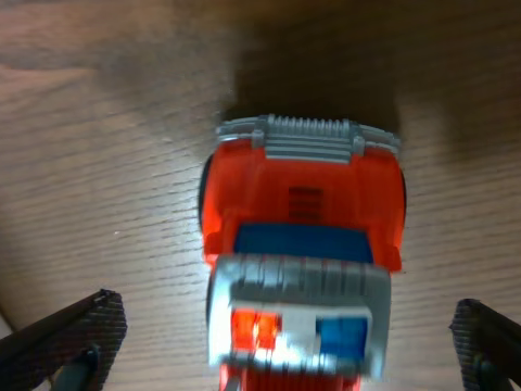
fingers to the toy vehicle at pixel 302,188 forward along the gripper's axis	0.013 m
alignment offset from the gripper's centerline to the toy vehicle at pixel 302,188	0.004 m to the right, 0.034 m up
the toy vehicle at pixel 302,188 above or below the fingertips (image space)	above
